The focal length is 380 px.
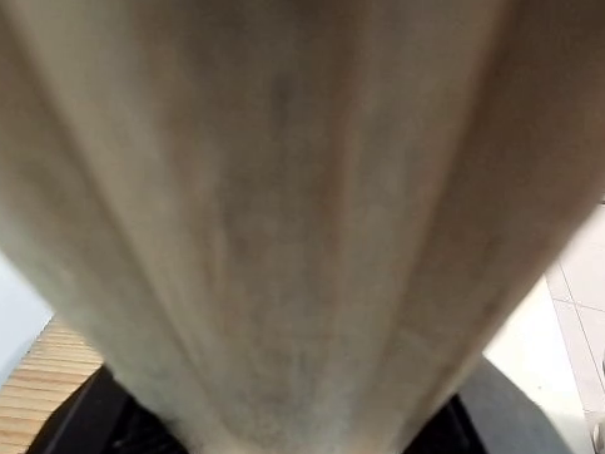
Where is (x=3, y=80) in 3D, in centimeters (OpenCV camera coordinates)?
(-3.0, -1.4, 3.9)

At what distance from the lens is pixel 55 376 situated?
0.730ft

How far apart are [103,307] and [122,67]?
0.095ft

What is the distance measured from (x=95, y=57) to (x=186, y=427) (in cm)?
5.6

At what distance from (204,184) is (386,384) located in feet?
0.12

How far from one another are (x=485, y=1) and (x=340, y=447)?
0.207ft

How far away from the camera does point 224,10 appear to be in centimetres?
3.8

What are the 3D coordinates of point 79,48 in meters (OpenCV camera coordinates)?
(-0.022, -0.017, 0.039)

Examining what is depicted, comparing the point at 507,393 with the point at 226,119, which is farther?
the point at 507,393

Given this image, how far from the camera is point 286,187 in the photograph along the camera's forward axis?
41 millimetres

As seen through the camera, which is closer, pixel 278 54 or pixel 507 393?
pixel 278 54

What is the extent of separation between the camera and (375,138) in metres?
0.04

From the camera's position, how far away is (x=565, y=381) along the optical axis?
303mm

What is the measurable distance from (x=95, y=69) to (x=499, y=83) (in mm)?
39

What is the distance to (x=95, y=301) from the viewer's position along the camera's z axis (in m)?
0.05

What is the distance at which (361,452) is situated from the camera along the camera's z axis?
0.06m

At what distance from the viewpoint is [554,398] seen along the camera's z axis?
0.29 metres

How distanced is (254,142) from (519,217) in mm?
29

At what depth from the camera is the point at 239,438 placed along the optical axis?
6.2cm

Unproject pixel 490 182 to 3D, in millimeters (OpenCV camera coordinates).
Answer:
(19, -4, 41)
